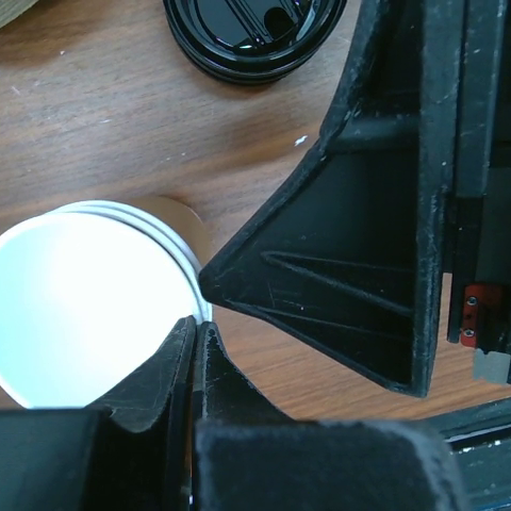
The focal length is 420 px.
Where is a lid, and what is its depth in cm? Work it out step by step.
Position in the image: (246, 42)
Edges: (177, 42), (322, 42)
Size in the image = 322 - 177 = 145 px
Real size: about 7.2 cm
Distance = focal length * real size / size in the image = 420 * 7.2 / 145 = 20.9 cm
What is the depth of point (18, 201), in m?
0.26
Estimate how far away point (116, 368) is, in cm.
16.8
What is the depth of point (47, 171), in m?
0.26
